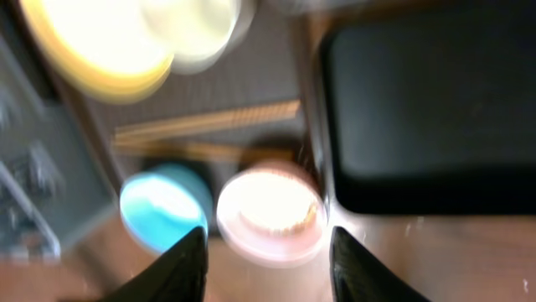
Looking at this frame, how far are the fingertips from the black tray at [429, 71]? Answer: It's 0.226 meters.
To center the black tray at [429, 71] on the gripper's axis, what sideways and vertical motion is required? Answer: To line the gripper up with the black tray at [429, 71] in its own frame, it should move 0.142 meters right and 0.035 meters up.
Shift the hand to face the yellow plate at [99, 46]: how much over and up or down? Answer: 0.186 meters left and 0.051 meters up to line up with the yellow plate.
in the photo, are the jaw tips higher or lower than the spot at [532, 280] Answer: The jaw tips are higher in the photo.
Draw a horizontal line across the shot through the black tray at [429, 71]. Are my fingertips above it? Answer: No.
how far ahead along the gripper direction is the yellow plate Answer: About 0.246 meters.
